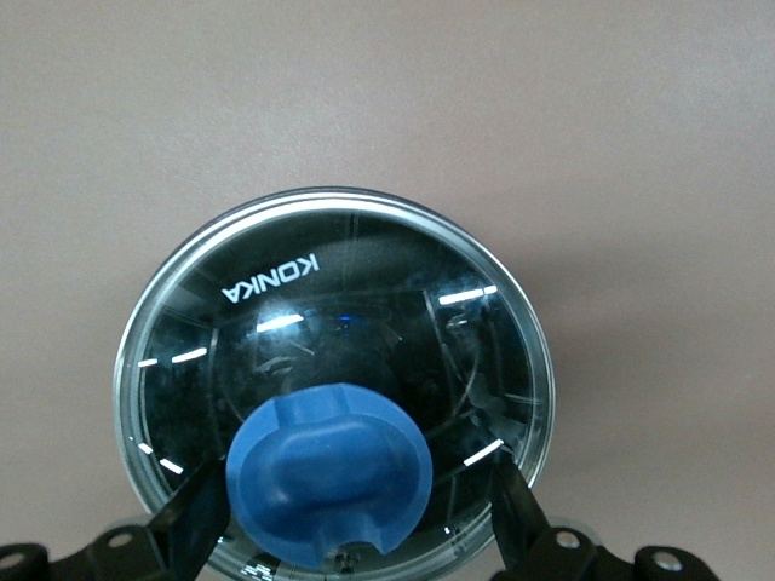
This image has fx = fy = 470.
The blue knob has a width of six centimetres.
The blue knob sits thirteen centimetres from the camera.
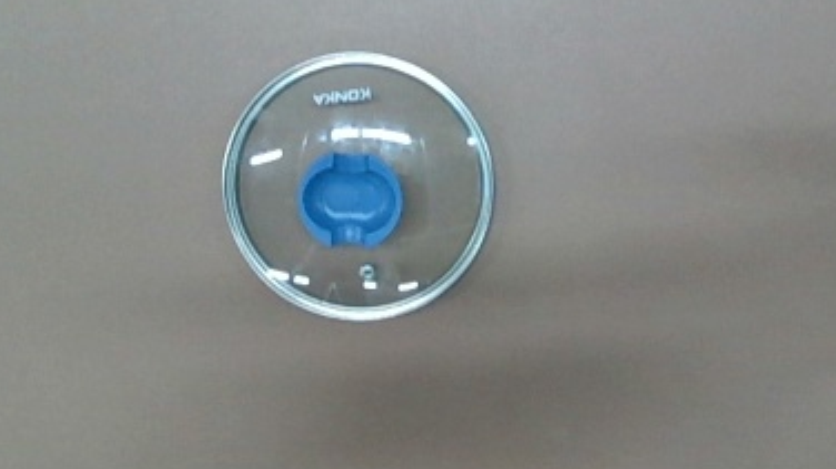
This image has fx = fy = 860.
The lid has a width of seventeen centimetres.
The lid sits fifty centimetres from the camera.
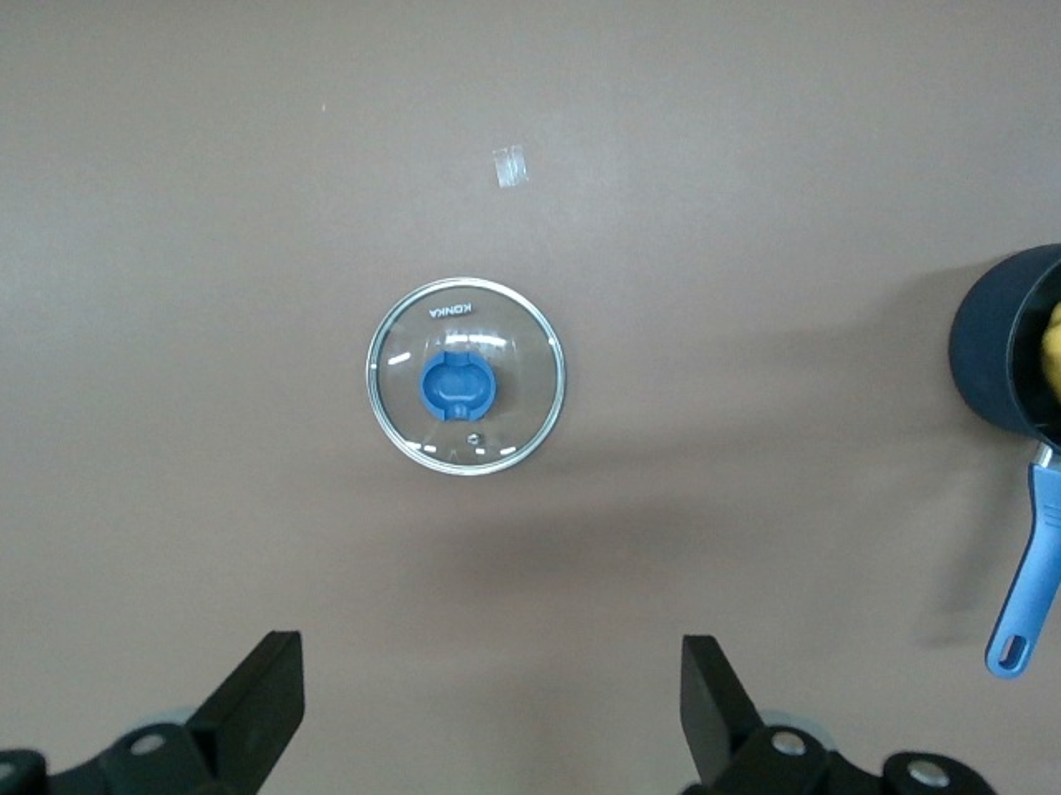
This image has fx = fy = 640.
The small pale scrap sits fifty-three centimetres from the camera.
